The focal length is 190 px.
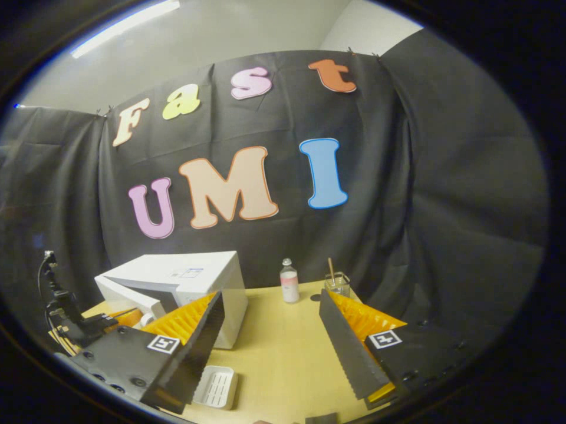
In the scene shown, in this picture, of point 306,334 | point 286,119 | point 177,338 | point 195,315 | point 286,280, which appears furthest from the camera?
point 286,119

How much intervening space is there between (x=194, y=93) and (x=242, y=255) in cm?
90.0

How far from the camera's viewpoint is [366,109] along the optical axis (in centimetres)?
64.3

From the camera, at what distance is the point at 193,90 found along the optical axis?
66.4cm

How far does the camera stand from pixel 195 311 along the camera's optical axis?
10.6 centimetres

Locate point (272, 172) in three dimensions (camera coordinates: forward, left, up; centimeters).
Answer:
(69.6, 4.0, 17.1)

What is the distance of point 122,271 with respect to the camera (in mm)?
409

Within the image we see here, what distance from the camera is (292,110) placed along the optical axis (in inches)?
26.23

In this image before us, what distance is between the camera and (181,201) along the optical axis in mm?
716

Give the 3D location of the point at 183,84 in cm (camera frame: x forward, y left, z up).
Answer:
(66.1, 50.5, 77.6)

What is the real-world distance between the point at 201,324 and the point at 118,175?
110.5cm

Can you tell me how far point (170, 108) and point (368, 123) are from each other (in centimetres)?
92.7

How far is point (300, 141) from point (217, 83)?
548 millimetres

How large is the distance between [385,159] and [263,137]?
503 mm

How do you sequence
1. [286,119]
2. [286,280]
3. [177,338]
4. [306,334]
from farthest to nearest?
1. [286,119]
2. [286,280]
3. [306,334]
4. [177,338]

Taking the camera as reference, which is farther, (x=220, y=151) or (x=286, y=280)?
(x=220, y=151)

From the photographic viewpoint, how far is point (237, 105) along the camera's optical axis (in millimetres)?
675

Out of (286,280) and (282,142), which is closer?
(286,280)

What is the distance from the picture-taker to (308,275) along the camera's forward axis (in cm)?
73.6

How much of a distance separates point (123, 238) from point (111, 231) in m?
0.132

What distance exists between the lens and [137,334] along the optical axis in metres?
0.054

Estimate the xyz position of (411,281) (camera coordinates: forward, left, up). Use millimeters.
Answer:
(699, -633, -371)

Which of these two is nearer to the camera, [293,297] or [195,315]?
[195,315]
